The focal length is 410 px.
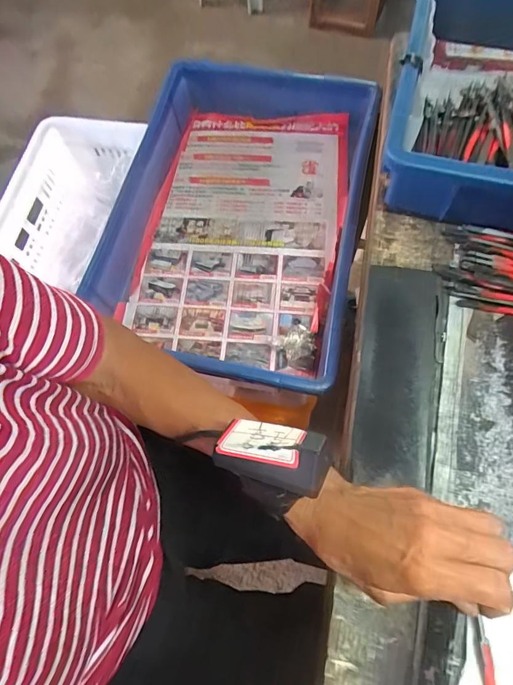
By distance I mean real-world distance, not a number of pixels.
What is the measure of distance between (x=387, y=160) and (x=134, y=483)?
1.143 ft

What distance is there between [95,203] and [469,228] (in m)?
0.567

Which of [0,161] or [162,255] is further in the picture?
[0,161]

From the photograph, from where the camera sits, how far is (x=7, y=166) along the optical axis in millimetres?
1263

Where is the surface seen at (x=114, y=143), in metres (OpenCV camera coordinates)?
(-0.220, -0.309, 0.631)

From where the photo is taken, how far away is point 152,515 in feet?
1.182

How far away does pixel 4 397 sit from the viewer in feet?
0.825

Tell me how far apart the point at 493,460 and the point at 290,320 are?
9.75 inches

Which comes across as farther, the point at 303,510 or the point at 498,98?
the point at 498,98

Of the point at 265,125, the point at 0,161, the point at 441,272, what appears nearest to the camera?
the point at 441,272

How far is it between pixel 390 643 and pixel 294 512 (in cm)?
11.9

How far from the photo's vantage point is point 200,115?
58.5 centimetres

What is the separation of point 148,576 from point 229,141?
53.9cm

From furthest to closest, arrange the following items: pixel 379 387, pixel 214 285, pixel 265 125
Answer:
pixel 265 125
pixel 214 285
pixel 379 387

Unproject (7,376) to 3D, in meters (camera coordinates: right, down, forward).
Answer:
(-0.152, 0.020, 0.248)

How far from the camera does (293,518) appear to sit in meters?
0.262

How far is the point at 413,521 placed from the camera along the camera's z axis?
236 mm

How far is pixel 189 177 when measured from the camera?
1.824 ft

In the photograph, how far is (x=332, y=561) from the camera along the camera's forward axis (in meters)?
0.247

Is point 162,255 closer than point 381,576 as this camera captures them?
No

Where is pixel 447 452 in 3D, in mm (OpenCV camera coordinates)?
(150, 86, 318)

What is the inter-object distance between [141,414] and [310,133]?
47.1 cm

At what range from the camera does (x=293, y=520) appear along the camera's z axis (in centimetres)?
26.4
